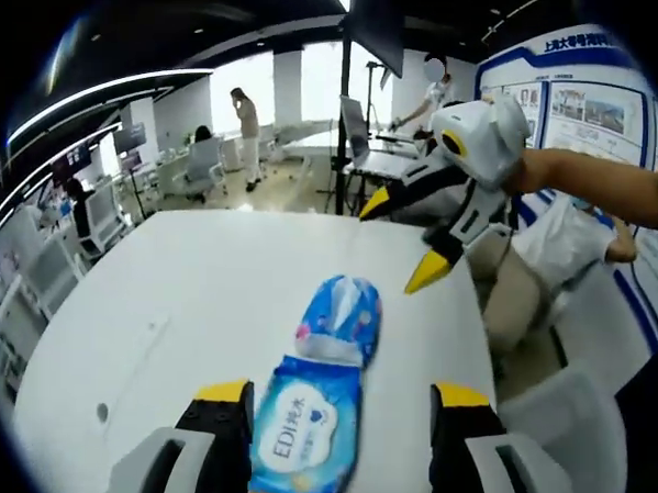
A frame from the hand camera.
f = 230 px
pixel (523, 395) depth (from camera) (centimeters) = 17.9
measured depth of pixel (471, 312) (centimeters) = 35.8
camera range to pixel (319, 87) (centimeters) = 346.1
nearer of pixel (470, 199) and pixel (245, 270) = pixel (470, 199)
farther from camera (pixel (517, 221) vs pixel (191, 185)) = pixel (191, 185)
